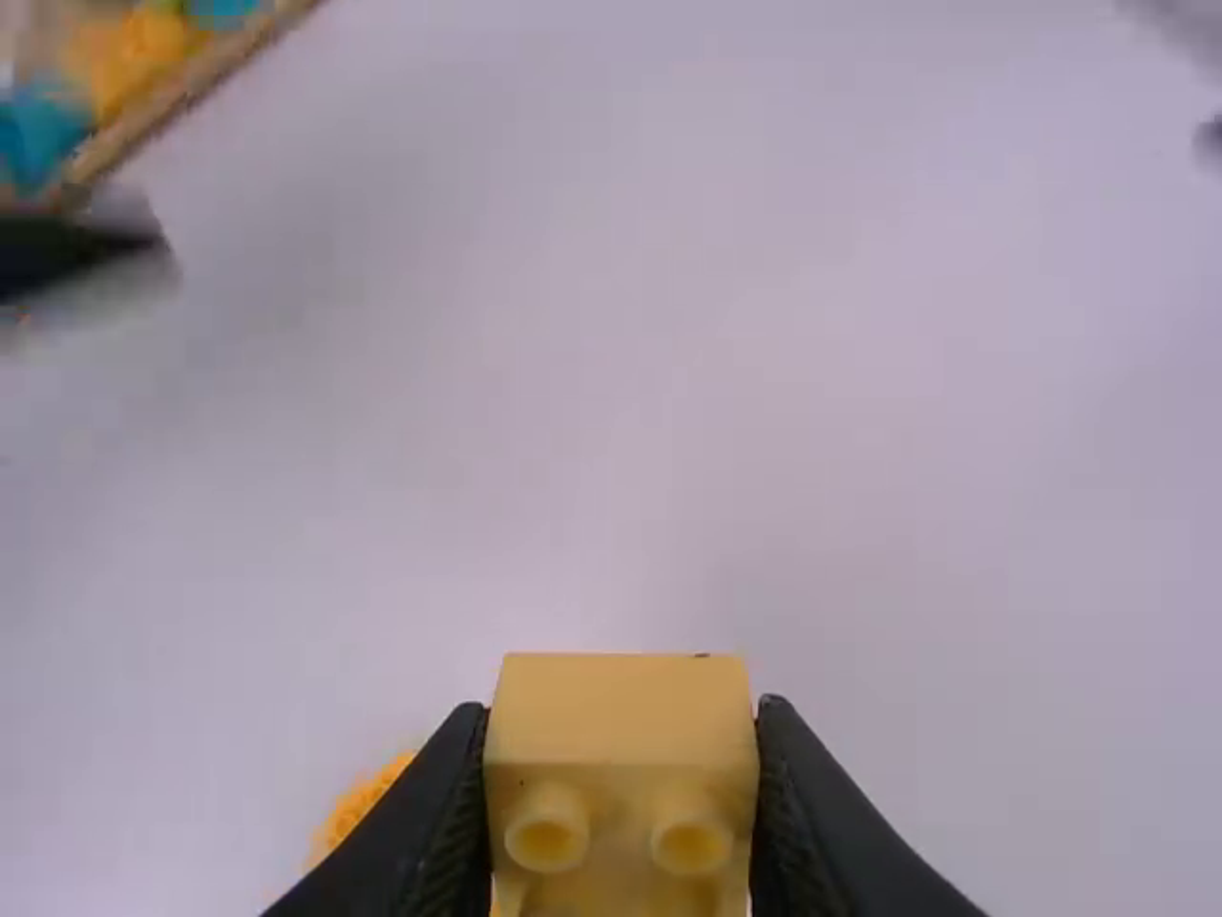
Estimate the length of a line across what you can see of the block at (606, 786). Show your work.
Actual size: about 3.0 cm
Opposite edges: (485, 786), (755, 786)
Apparent size = 755 - 485 = 270 px
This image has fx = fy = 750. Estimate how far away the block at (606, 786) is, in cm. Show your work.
Depth = focal length * actual size / apparent size = 750 * 3.0 / 270 = 8.3 cm
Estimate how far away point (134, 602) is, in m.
0.302
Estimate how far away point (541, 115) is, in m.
0.321
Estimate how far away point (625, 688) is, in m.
0.090
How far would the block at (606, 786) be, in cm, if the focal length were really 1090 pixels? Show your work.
Depth = focal length * actual size / apparent size = 1090 * 3.0 / 270 = 12.1 cm
